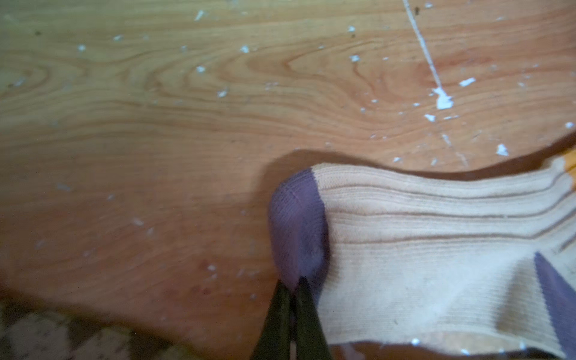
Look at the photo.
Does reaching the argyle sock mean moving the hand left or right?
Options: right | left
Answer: right
